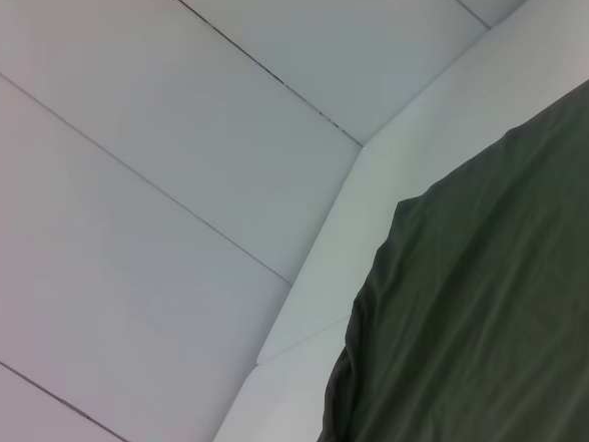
Estimate how far from the lens the surface at (311,266) is.
About 110.4 cm
Estimate how far from the lens the surface at (126,143) is.
About 108.5 cm
Estimate how far from the lens the surface at (314,29) is.
About 114.0 cm
Estimate how far from the lens the surface at (412,291) is.
About 64.2 cm
